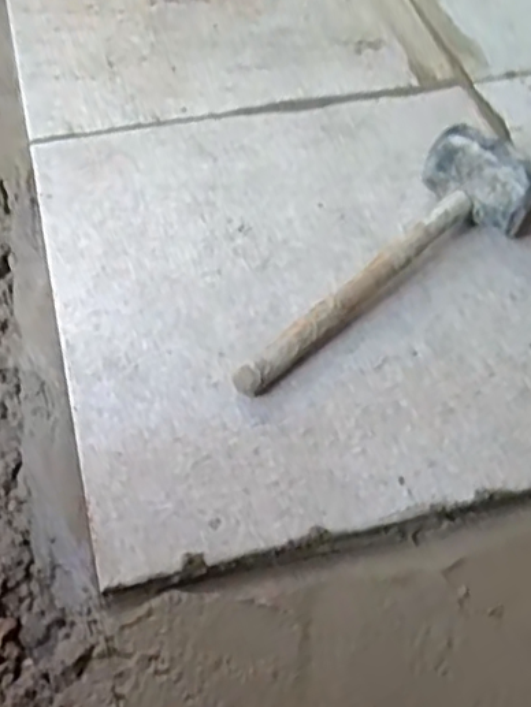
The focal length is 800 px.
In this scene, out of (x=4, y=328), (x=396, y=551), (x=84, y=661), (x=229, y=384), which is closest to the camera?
(x=84, y=661)

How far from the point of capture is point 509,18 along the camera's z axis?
0.839m

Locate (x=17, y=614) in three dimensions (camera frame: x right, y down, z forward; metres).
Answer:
(-0.160, 0.169, 0.511)

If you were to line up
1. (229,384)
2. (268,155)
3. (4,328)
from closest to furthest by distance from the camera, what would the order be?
(229,384), (4,328), (268,155)

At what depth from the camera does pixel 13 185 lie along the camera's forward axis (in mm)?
674

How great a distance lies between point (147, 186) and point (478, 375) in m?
0.307

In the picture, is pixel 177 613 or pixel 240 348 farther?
pixel 240 348

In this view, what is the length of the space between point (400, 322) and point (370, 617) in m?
0.216

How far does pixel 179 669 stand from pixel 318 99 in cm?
52.0

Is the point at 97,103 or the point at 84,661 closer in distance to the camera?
the point at 84,661

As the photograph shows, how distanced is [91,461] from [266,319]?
0.545 ft

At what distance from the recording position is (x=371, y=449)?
0.531 m

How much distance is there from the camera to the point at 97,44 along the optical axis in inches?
30.84

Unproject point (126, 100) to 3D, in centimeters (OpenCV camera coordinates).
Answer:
(-12.7, -23.1, 73.5)

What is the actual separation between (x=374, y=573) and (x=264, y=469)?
9.4 centimetres

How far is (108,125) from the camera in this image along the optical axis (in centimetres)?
71.2

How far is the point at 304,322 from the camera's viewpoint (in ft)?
1.822

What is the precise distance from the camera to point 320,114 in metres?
0.732

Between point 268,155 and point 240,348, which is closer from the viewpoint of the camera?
point 240,348

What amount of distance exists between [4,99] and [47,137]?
8.7cm

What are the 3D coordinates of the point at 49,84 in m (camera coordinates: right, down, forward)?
(-0.202, -0.252, 0.752)

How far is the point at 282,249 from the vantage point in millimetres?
633

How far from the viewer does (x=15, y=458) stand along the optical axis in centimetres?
55.5
